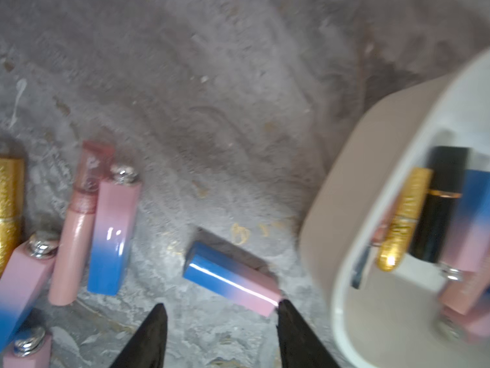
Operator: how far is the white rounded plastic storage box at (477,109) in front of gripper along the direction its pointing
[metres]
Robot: 0.084 m
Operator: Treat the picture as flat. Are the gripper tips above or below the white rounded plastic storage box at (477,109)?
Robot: below
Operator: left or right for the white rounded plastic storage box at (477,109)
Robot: right
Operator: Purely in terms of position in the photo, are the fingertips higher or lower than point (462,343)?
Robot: higher
